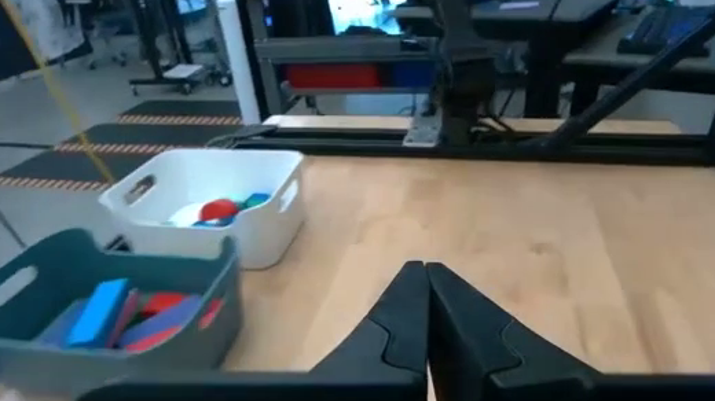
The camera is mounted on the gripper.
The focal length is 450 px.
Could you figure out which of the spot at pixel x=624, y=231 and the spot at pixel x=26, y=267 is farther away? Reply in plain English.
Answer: It's the spot at pixel x=624, y=231.
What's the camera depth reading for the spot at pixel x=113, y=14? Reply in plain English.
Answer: I'd estimate 489.1 cm.
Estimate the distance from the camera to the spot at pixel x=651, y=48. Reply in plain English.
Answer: It's roughly 87.1 cm from the lens.
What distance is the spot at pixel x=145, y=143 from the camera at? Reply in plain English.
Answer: About 321.7 cm.
